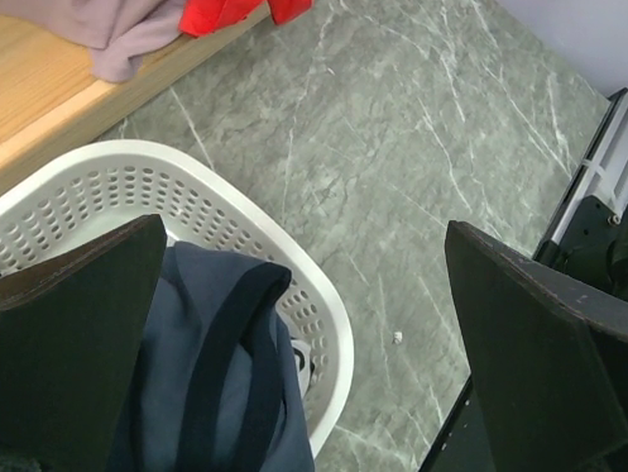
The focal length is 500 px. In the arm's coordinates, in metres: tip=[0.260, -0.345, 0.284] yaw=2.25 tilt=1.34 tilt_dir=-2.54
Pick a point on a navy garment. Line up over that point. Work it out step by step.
Navy garment: at (214, 403)
Spot straight below the gripper: (234, 306)
Offset right in the image ≈ -0.006 m
Offset up in the image ≈ -0.048 m
Image right, in the arm's axes = (cos(yaw), sin(yaw)) = (cos(2.25), sin(2.25)) = (-0.628, 0.778)
Image up, in the arm's axes = (-sin(yaw), cos(yaw)) = (-0.778, -0.628)
Move = offset right * image right + offset up * image up = -0.006 * (-0.628, 0.778) + (-0.048) * (-0.778, -0.628) = (0.041, 0.025) m
Target = tip + move = (0.260, -0.345) + (0.041, 0.025) = (0.301, -0.320) m
Distance to move = sqrt(0.041^2 + 0.025^2) = 0.048 m
Lined up to begin with (within 0.02 m)? 0.048 >= 0.02, so no
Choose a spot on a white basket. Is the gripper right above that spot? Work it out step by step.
White basket: at (99, 186)
Spot straight below the gripper: (234, 306)
Offset right in the image ≈ -0.090 m
Offset up in the image ≈ 0.088 m
Image right, in the arm's axes = (cos(yaw), sin(yaw)) = (cos(2.25), sin(2.25)) = (-0.628, 0.778)
Image up, in the arm's axes = (-sin(yaw), cos(yaw)) = (-0.778, -0.628)
Move = offset right * image right + offset up * image up = -0.090 * (-0.628, 0.778) + 0.088 * (-0.778, -0.628) = (-0.012, -0.125) m
Target = tip + move = (0.260, -0.345) + (-0.012, -0.125) = (0.248, -0.470) m
Distance to move = sqrt((-0.012)^2 + (-0.125)^2) = 0.126 m
Lined up (within 0.02 m)? 0.126 >= 0.02, so no
